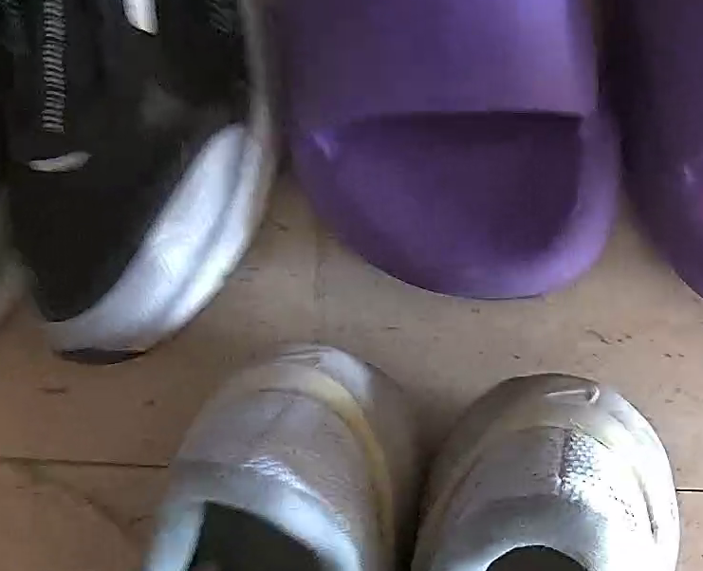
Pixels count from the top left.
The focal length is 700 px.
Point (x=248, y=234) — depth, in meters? 0.222 meters.
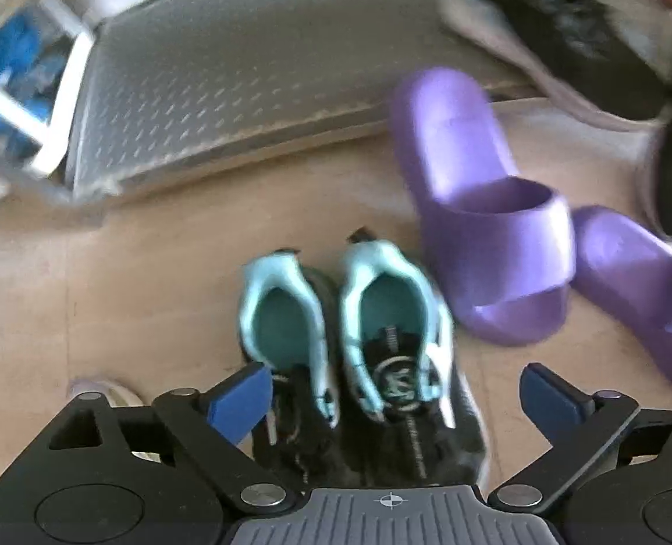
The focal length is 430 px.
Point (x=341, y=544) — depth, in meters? 0.052 meters.
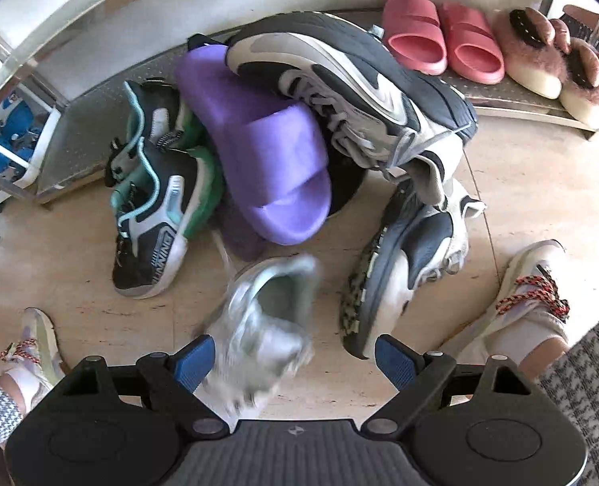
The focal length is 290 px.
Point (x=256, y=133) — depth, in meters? 0.246 meters.
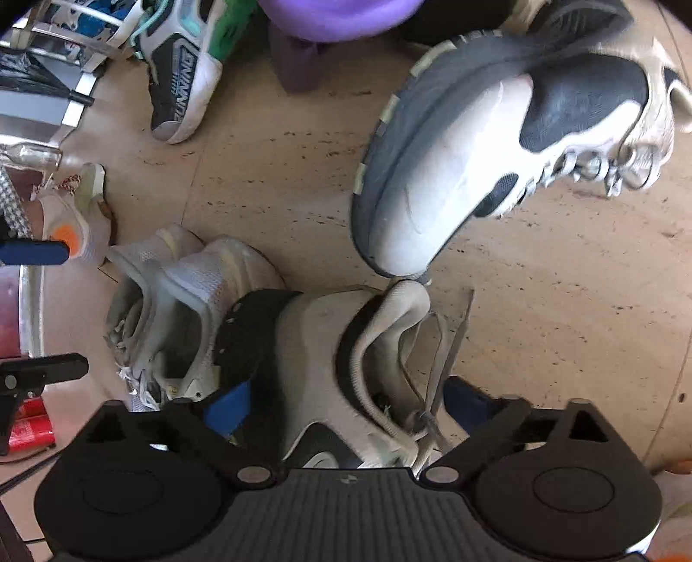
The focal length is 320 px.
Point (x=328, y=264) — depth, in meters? 0.201 meters.
